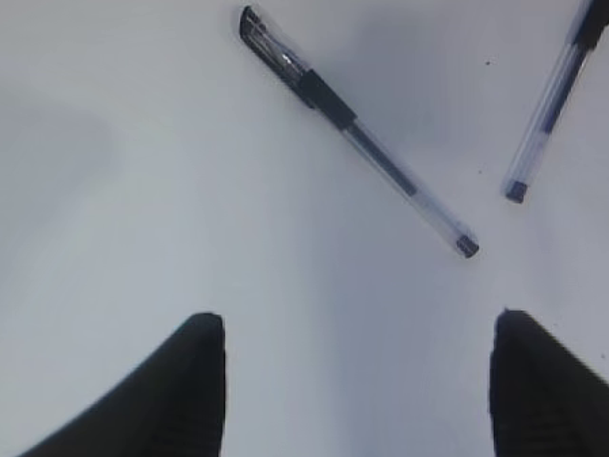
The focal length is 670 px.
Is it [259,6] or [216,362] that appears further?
[259,6]

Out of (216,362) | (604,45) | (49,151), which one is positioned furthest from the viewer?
(604,45)

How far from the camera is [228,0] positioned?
0.30 m

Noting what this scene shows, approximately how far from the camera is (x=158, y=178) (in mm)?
296

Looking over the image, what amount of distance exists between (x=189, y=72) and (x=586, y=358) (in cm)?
22.9

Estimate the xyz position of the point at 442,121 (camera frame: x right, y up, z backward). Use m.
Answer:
(0.065, 0.050, -0.308)

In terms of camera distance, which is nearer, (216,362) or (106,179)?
(216,362)

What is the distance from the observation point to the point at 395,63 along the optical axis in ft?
1.00

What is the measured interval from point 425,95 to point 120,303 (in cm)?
16.5

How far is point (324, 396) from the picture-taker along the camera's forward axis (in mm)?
306

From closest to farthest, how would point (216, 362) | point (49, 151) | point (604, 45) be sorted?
point (216, 362) < point (49, 151) < point (604, 45)

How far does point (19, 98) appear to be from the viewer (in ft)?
0.95

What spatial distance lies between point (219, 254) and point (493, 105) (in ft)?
0.48

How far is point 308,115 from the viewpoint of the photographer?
0.30 m

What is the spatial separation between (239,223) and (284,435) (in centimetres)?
9.6

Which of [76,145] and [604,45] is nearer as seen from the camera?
[76,145]

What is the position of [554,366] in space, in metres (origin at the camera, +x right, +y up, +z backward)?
(0.036, -0.020, -0.095)

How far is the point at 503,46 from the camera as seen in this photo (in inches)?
12.19

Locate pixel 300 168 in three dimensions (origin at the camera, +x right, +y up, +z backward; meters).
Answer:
(-0.002, 0.027, -0.302)

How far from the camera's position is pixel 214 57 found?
297mm

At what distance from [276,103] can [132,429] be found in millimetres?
231

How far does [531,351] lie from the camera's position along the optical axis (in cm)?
10.0

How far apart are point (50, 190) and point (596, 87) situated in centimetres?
25.6
